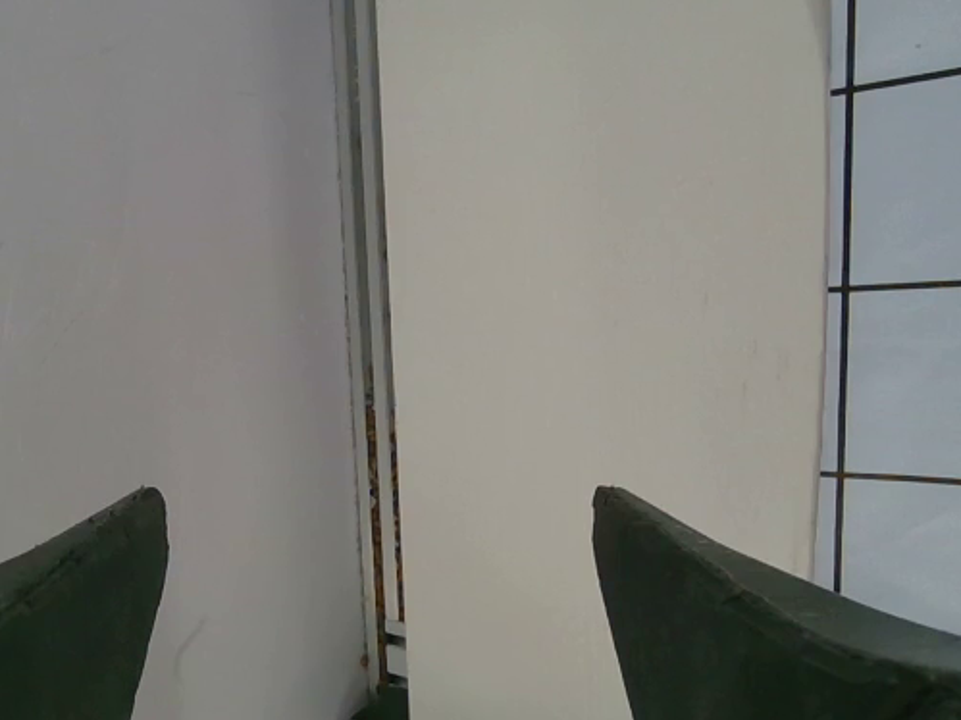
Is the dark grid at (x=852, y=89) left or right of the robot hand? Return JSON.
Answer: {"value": "right"}
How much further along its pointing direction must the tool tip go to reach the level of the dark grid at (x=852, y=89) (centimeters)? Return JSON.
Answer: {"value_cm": 22}
